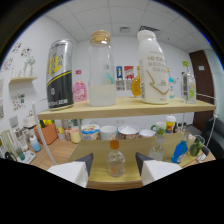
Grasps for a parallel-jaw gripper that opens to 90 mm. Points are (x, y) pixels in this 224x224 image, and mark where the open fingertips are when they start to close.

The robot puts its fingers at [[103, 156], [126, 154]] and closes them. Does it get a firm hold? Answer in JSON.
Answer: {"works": true}

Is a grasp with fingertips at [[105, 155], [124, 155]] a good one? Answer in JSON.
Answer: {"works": true}

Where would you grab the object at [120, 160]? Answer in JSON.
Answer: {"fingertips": [[104, 157], [126, 152]]}

